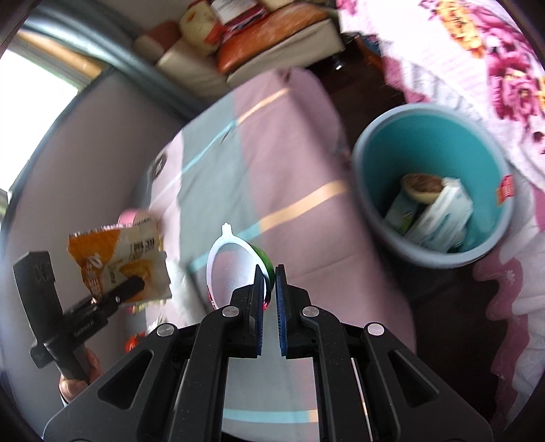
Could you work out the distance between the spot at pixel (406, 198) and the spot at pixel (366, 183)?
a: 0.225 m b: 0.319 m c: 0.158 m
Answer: c
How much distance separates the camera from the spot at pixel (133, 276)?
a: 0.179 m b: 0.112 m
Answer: a
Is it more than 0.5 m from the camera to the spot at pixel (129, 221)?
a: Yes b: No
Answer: b
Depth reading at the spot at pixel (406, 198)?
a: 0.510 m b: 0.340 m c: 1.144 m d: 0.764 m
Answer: b
